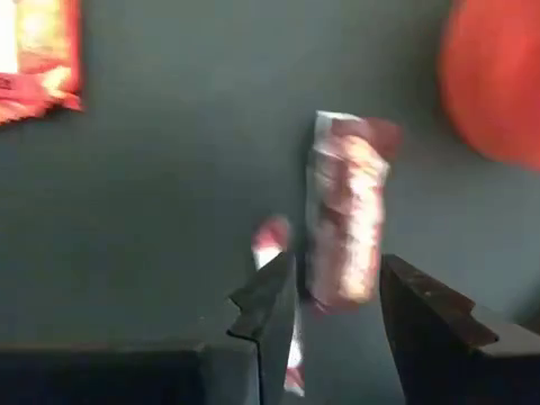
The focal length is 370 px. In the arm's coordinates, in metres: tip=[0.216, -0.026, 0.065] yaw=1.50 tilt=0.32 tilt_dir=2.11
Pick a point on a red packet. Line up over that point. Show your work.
Red packet: pixel (10, 37)
Where the gripper would land: (289, 217)
Gap right in the image ~ -0.099 m
Gap up in the image ~ 0.070 m
Image right, in the arm's axes = (cos(yaw), sin(yaw)) = (cos(1.50), sin(1.50)) = (0.071, 0.997)
Image up, in the arm's axes = (-sin(yaw), cos(yaw)) = (-0.997, 0.071)
Move = gap right * image right + gap up * image up = -0.099 * (0.071, 0.997) + 0.070 * (-0.997, 0.071) = (-0.077, -0.094) m
Goal = tip + move = (0.216, -0.026) + (-0.077, -0.094) = (0.139, -0.120) m
Length of the move = sqrt((-0.077)**2 + (-0.094)**2) = 0.122 m
Already lined up (within 0.02 m)? 0.122 >= 0.02, so no
